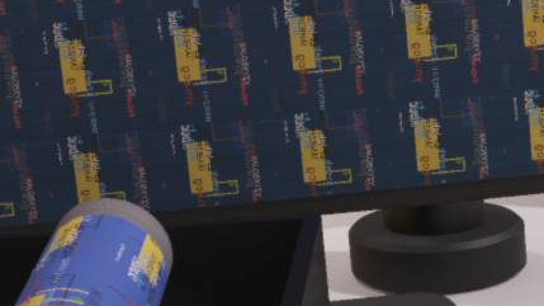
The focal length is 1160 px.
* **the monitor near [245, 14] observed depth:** 64 centimetres
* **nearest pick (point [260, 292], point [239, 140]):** Point [260, 292]
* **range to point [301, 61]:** 65 centimetres
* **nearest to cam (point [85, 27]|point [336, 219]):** Point [85, 27]
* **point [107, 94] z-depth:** 65 centimetres
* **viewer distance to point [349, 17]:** 64 centimetres
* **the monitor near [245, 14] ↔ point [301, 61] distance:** 4 centimetres
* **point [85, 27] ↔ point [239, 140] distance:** 11 centimetres
